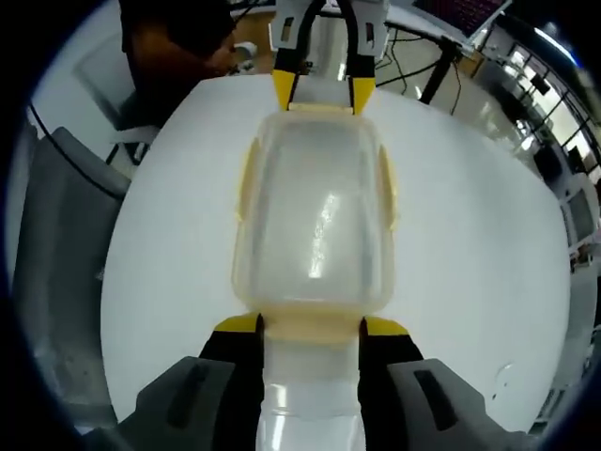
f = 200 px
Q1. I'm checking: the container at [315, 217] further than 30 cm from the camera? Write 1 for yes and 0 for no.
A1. 0

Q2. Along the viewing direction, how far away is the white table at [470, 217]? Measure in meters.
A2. 0.196 m

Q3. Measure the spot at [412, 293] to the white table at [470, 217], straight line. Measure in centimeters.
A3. 13.7 cm

